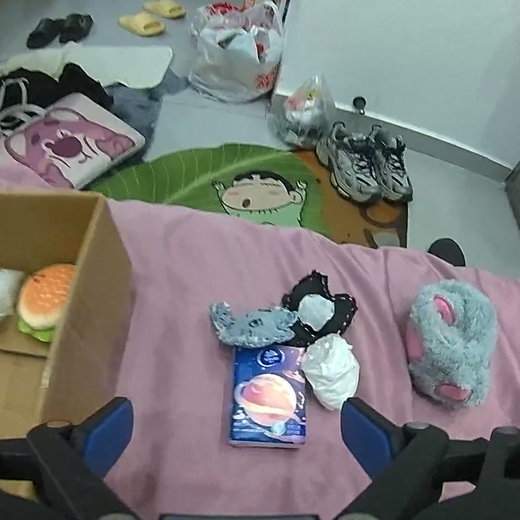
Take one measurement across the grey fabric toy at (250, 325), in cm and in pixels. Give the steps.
Physical size ≈ 5.7 cm
Edges: (212, 323), (291, 329)
Size in pixels = sqrt((291 - 212)^2 + (329 - 323)^2) = 79 px
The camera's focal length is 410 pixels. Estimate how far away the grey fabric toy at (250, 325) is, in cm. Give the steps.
Distance from the camera = focal length * physical size / size in pixels = 410 * 5.7 / 79 = 29.6 cm
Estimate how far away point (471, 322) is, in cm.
27.8
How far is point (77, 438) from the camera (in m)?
0.103
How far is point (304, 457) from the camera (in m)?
0.272
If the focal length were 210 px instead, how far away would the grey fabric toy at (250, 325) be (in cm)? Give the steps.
Distance from the camera = focal length * physical size / size in pixels = 210 * 5.7 / 79 = 15.2 cm
